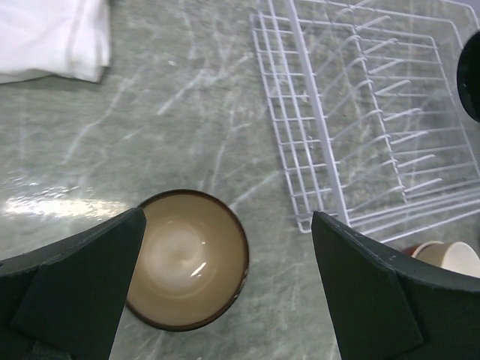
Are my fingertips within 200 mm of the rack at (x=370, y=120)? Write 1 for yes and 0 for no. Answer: 0
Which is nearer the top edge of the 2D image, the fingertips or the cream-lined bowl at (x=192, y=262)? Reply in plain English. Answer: The fingertips are closer to the top edge than the cream-lined bowl at (x=192, y=262).
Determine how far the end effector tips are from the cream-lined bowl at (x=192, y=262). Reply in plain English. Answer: 161 mm from the fingertips.
